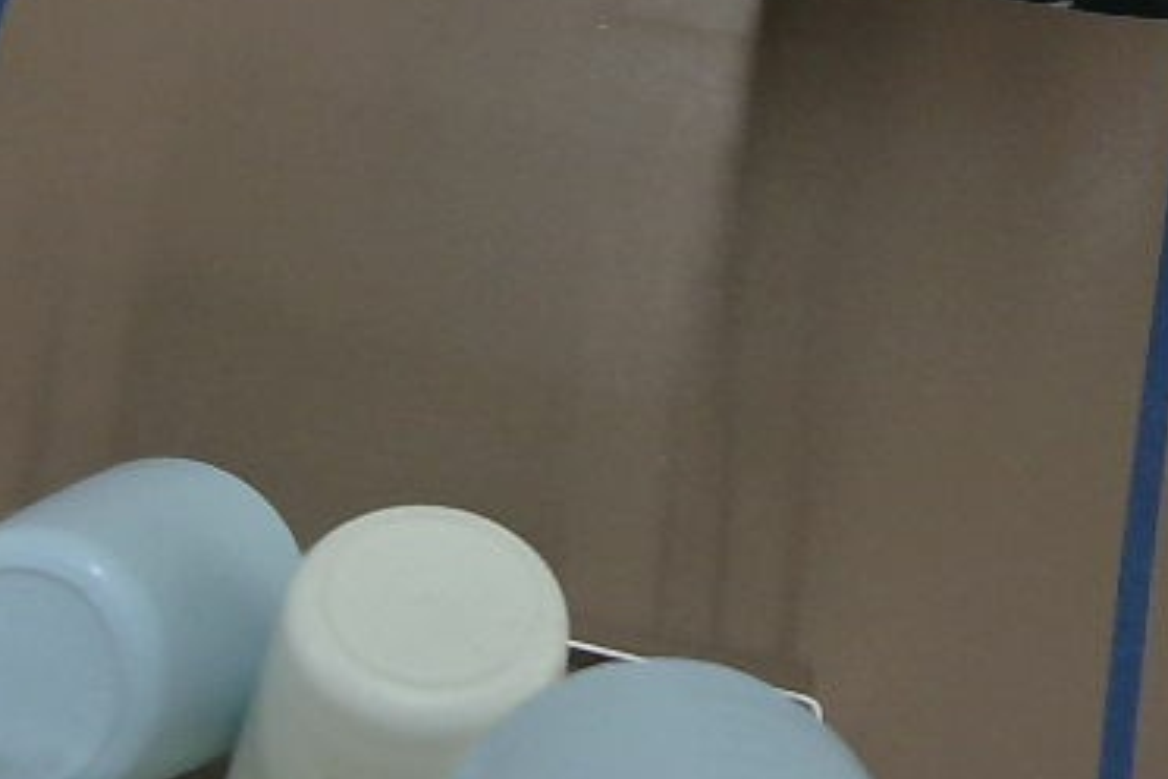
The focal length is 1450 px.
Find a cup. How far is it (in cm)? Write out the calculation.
Pixel: (70, 661)
Edges: (29, 511), (162, 777)
Size in pixels = √((162 − 29)² + (777 − 511)²) = 297 px
Physical size ≈ 5.9 cm
Distance from the camera = focal length × physical size / size in pixels = 1450 × 5.9 / 297 = 28.8 cm
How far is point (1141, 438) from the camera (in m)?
0.457
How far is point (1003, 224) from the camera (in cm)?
47.4
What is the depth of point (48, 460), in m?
0.446
